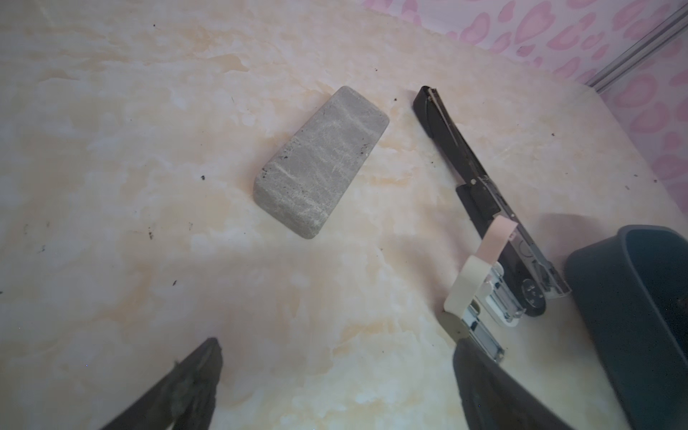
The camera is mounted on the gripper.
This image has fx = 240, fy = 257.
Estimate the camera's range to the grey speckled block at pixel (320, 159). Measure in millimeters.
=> 214 mm
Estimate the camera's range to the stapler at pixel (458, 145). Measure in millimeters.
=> 298 mm
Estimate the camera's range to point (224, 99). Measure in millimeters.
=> 254 mm
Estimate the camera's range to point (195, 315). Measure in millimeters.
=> 170 mm
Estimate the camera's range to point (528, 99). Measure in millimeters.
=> 474 mm
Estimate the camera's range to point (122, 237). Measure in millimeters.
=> 176 mm
